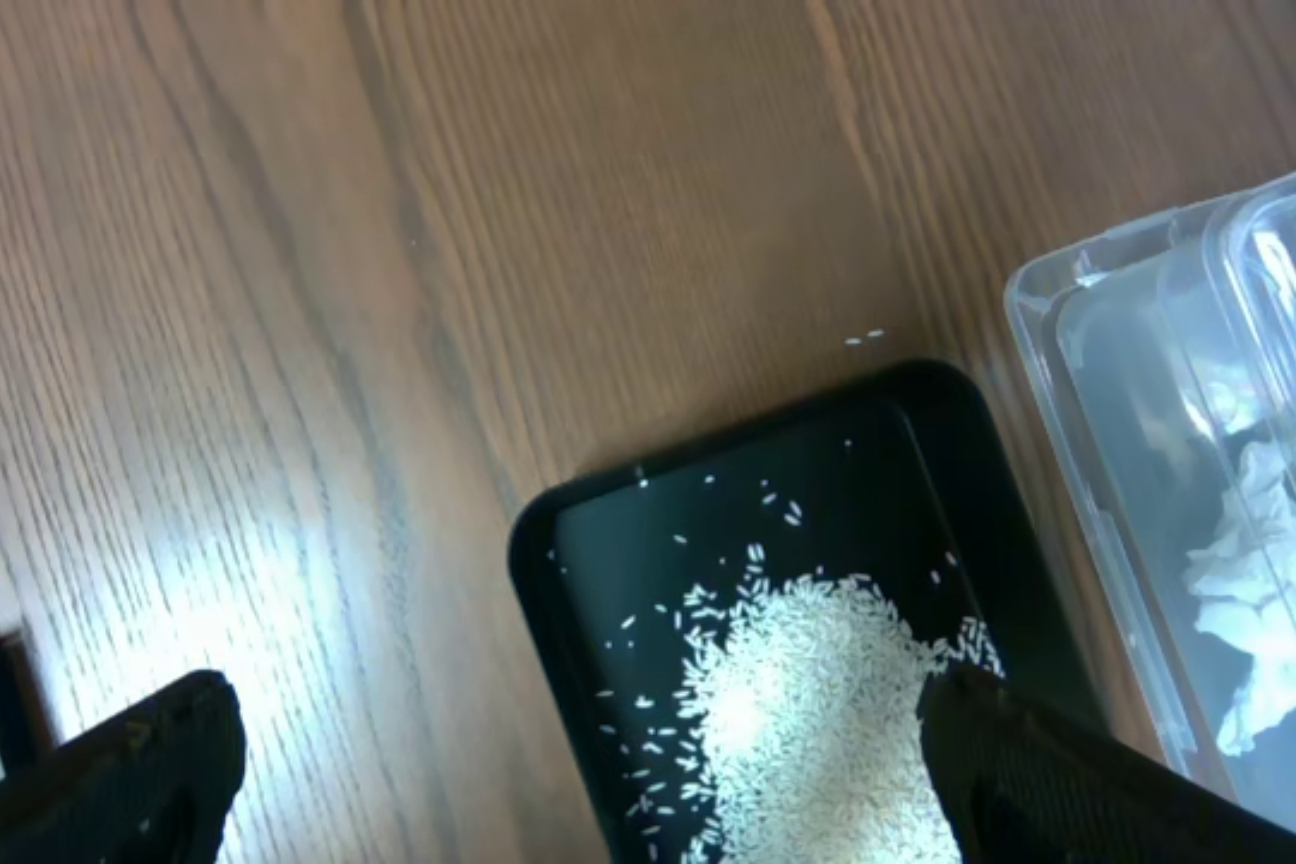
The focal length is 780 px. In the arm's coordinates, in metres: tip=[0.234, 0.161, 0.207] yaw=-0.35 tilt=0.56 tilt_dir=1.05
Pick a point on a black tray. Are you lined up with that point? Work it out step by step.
Black tray: pixel (884, 454)
Going straight down, the gripper lands at: (515, 568)
Error right in the picture ≈ 0.152 m
Error up in the picture ≈ 0.047 m
Picture right, in the arm's axes = (cos(yaw), sin(yaw)) = (cos(-0.35), sin(-0.35)) = (0.939, -0.343)
Picture up, in the arm's axes = (-sin(yaw), cos(yaw)) = (0.343, 0.939)
Move = error right × picture right + error up × picture up = 0.152 × (0.939, -0.343) + 0.047 × (0.343, 0.939) = (0.159, -0.008) m
Target = tip + move = (0.234, 0.161) + (0.159, -0.008) = (0.393, 0.153) m
Distance to move = √(0.159² + (-0.008)²) = 0.159 m
Lined up (within 0.02 m)? 0.159 ≥ 0.02, so no
